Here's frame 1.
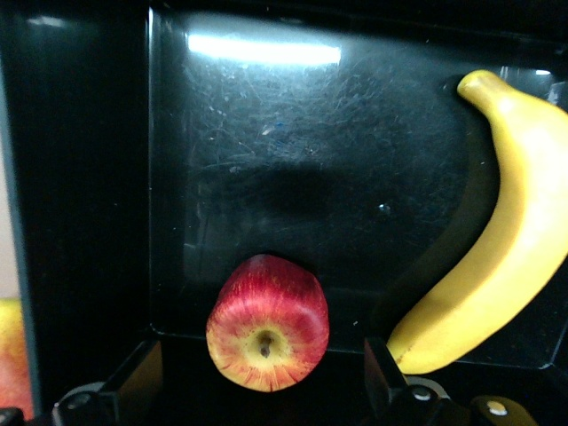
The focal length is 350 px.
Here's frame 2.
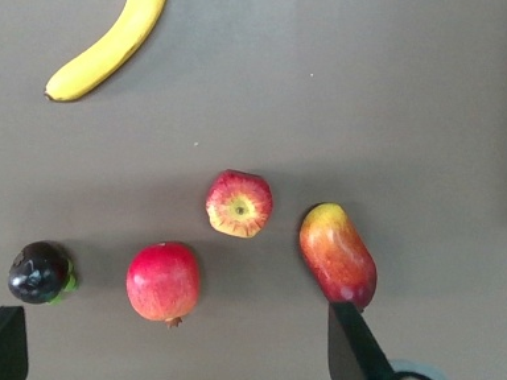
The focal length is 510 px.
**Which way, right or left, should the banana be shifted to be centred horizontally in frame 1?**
Left.

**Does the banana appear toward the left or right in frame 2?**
Left.

